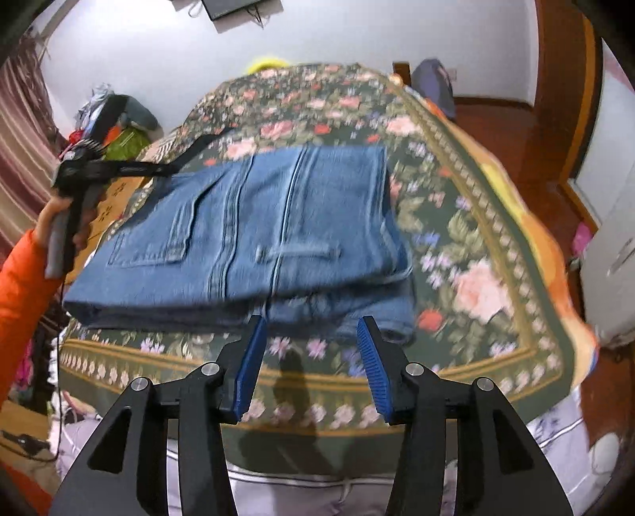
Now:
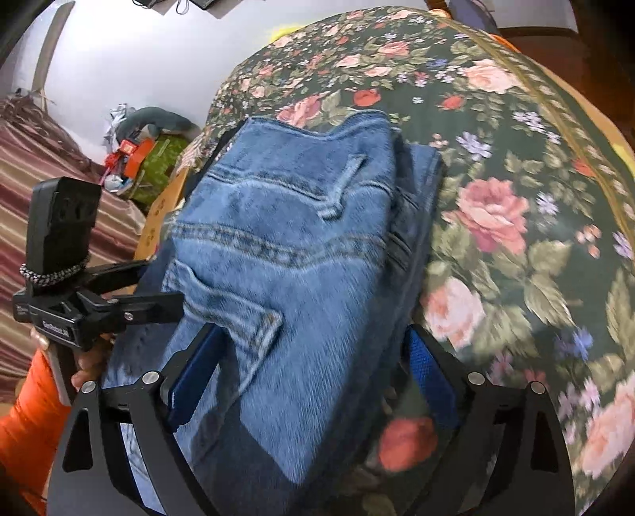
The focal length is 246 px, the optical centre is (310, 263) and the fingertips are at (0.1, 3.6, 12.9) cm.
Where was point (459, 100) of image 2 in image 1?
[377, 138]
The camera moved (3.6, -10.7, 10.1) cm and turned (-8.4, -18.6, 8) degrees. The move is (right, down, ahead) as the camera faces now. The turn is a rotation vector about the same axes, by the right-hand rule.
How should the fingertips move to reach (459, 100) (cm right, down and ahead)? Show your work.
In image 1: (377, 138)
Lens distortion: too large to triangulate
Estimated depth ≈ 14.3 cm
Right of the camera ≈ 12.6 cm
Down from the camera ≈ -13.7 cm
Offset = (right, down, depth) − fingertips = (12.6, -13.7, 14.3) − (0.1, 3.6, 12.9) = (12.5, -17.3, 1.4) cm
Between the fingers? no
